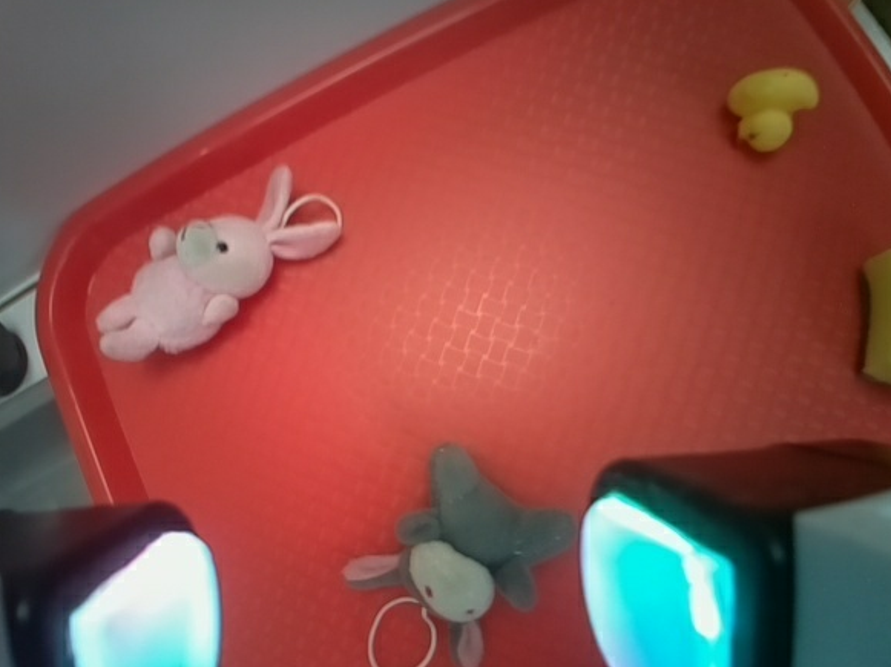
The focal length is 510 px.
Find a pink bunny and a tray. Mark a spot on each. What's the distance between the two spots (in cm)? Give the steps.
Pink bunny: pixel (207, 266), depth ≈ 20.1 cm
Tray: pixel (569, 284), depth ≈ 21.0 cm
Gap in the image plane ≈ 14.8 cm
Depth gap = 21.0 - 20.1 = 0.9 cm
Straight-line distance = sqrt(gap in the image plane^2 + depth gap^2) = sqrt(14.8^2 + 0.9^2) = 14.8 cm
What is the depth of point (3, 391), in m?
0.246
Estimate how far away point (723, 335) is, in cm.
20.1
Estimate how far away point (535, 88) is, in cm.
21.8
